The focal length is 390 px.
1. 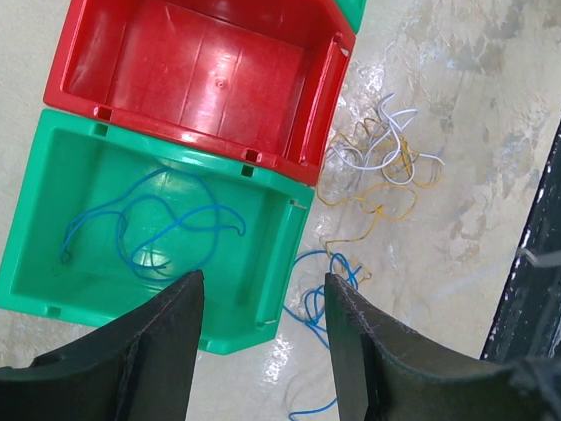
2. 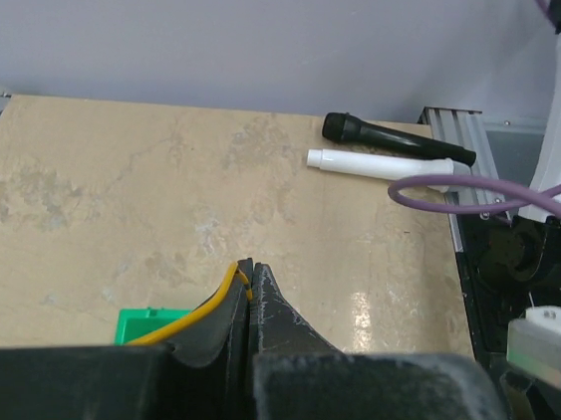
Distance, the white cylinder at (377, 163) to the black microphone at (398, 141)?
Just about 5.5 centimeters.
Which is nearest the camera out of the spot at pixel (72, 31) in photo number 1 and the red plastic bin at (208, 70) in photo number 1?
The spot at pixel (72, 31) in photo number 1, it seems.
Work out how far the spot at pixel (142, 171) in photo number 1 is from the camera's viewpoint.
I'd estimate 30.8 centimeters.
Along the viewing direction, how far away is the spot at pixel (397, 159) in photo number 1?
Maybe 34.0 centimeters.
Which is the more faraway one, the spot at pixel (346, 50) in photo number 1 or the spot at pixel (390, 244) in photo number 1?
Probably the spot at pixel (390, 244) in photo number 1.
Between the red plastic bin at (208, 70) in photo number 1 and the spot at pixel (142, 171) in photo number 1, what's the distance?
roughly 9.5 centimeters
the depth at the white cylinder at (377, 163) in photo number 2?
Close to 56.6 centimeters.
